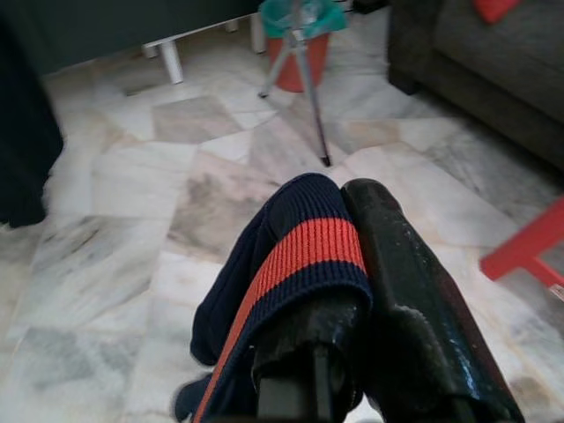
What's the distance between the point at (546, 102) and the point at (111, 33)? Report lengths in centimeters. Approximately 116.4cm.
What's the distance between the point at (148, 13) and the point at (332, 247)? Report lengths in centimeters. Approximately 119.3cm.
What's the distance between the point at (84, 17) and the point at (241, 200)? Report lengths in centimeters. Approximately 63.8cm.
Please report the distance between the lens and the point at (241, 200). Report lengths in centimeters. Approximately 98.1cm.
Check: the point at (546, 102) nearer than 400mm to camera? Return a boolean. False
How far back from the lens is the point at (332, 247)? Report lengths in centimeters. Approximately 6.1cm.
